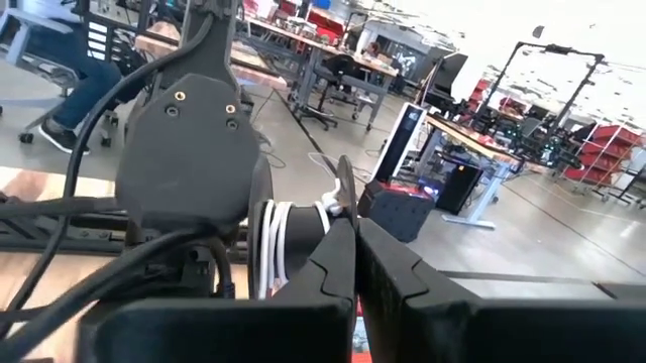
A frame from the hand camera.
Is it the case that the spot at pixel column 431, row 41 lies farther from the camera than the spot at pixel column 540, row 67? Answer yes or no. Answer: Yes
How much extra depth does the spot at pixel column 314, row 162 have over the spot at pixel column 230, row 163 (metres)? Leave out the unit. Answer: 3.20
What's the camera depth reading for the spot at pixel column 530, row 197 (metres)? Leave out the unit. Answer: 4.94
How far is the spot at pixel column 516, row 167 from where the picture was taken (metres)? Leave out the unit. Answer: 2.99
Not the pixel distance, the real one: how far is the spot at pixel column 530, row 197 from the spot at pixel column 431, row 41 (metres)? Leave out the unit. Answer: 2.79
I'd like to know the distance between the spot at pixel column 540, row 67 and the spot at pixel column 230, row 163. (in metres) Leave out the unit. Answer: 4.66
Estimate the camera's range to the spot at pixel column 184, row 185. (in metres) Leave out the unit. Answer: 0.15
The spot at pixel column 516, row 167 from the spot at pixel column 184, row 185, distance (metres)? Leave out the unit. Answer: 3.40
